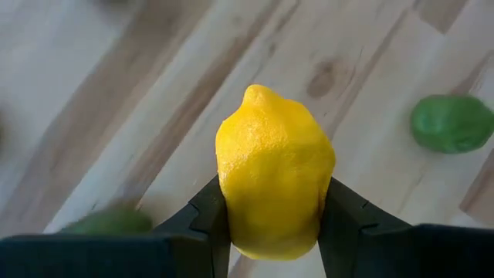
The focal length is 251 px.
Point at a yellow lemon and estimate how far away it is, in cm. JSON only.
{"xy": [275, 170], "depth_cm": 7.6}
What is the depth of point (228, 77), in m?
0.20
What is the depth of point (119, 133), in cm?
18.9
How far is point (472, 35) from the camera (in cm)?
21.9
